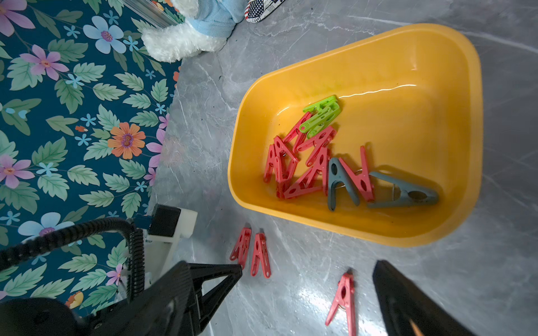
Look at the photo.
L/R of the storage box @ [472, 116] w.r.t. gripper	right
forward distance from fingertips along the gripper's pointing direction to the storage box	2.3 in
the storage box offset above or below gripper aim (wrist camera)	2.3 in up
